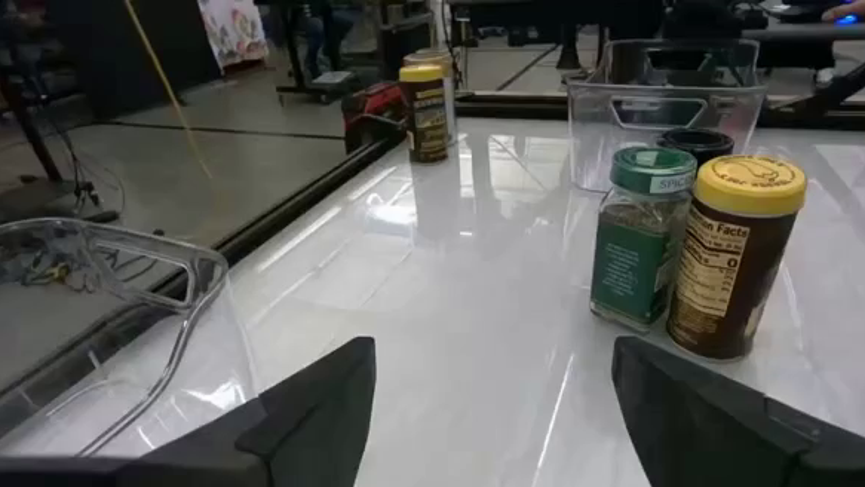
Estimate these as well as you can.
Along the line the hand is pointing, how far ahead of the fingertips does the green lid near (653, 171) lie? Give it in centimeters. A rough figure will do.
16 cm forward.
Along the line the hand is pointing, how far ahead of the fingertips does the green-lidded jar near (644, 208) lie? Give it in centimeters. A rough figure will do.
16 cm forward.
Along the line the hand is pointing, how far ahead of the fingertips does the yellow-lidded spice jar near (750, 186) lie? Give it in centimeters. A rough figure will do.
13 cm forward.
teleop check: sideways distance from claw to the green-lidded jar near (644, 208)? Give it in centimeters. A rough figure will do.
9 cm to the right to line up with the green-lidded jar near (644, 208).
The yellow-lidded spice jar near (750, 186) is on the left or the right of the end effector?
Right for the yellow-lidded spice jar near (750, 186).
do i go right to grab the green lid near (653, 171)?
yes
